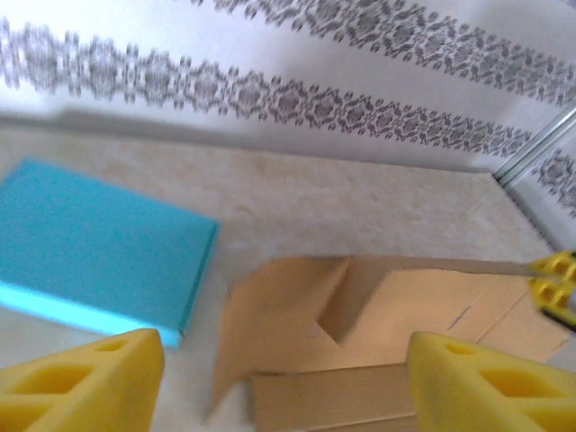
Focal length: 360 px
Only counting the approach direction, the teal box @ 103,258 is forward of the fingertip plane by 19.1 cm.
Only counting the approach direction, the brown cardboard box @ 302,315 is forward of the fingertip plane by 14.1 cm.
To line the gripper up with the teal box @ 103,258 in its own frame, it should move 15.9 cm to the left and 9.4 cm down.
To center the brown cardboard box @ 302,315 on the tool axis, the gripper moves 1.4 cm to the right and 11.2 cm down.
